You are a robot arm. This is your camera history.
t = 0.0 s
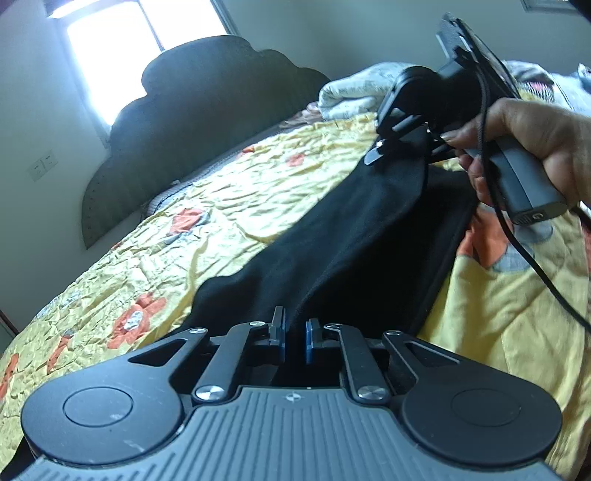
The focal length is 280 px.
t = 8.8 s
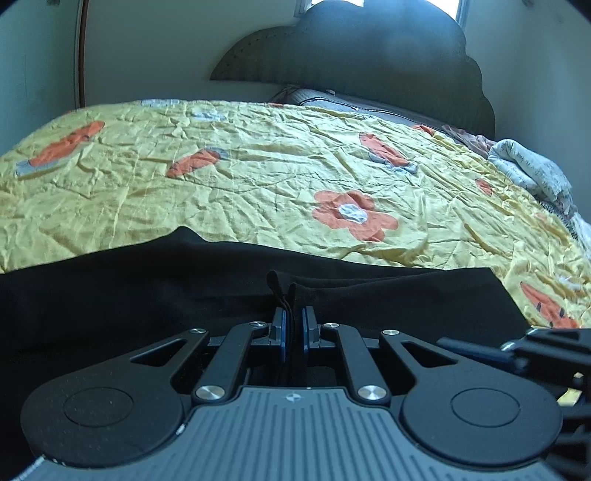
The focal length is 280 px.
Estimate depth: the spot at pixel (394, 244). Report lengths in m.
0.27
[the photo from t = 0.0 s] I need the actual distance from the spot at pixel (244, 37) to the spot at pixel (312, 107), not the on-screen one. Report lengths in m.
1.03
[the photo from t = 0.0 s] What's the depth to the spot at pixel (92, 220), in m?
1.26
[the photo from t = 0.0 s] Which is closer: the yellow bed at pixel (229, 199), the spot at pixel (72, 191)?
yellow bed at pixel (229, 199)
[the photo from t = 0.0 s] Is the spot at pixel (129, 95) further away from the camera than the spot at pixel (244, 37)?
no
